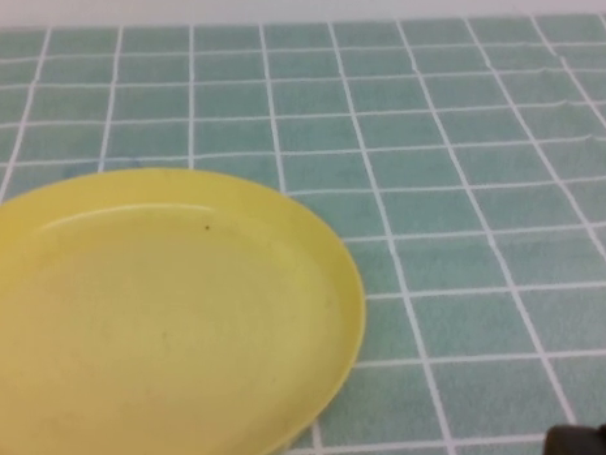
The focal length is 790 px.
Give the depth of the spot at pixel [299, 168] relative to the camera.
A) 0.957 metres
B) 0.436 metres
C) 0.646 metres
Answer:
B) 0.436 metres
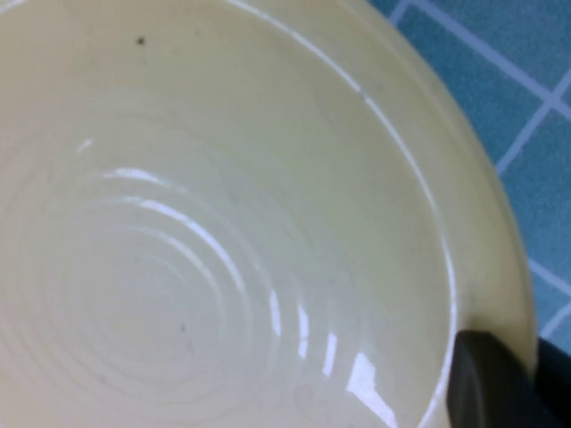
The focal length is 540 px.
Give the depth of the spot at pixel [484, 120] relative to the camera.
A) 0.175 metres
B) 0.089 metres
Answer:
A) 0.175 metres
